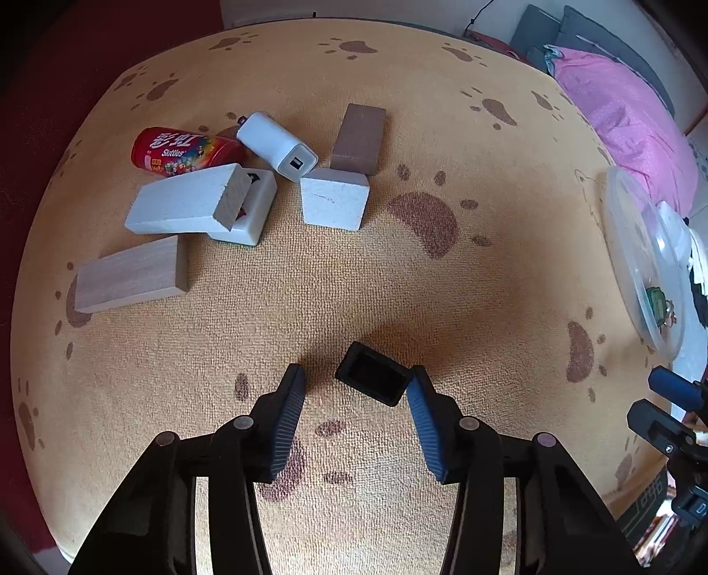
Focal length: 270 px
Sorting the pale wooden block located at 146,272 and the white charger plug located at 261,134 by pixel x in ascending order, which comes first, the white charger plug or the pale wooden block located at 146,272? the pale wooden block
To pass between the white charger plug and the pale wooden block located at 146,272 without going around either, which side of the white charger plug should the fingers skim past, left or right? left
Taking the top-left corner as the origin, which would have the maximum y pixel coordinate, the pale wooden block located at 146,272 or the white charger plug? the pale wooden block
